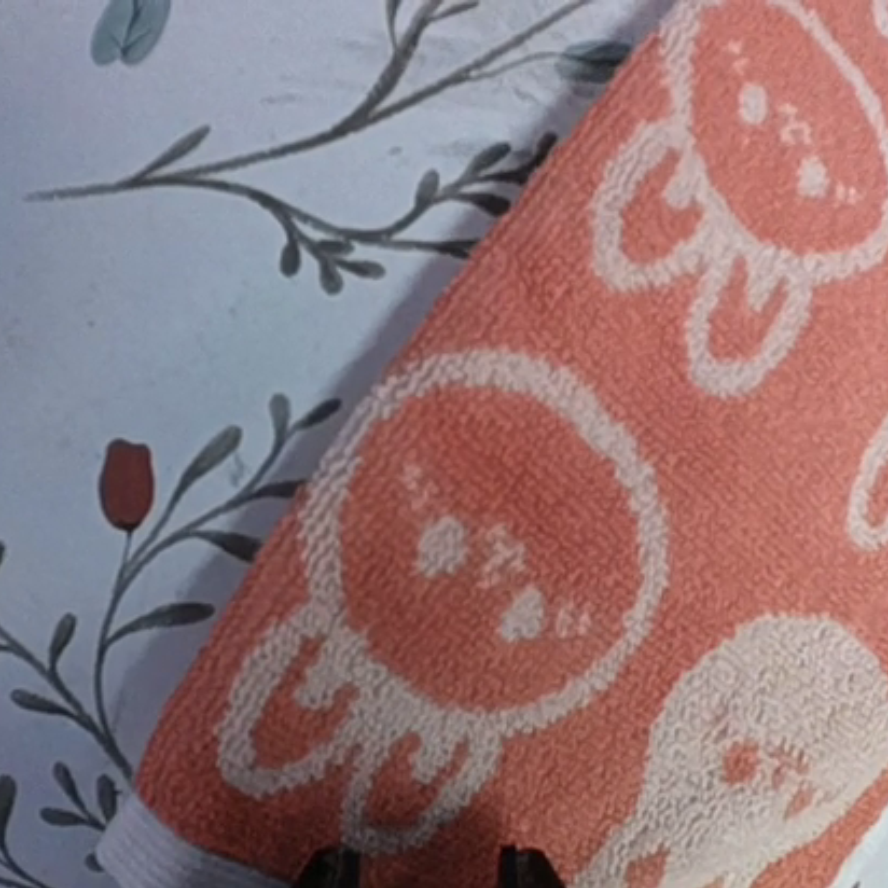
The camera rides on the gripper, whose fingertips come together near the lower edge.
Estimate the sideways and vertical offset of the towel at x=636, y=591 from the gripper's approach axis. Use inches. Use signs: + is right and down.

[1.1, -1.4]

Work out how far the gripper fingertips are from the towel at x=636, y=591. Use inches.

1.9

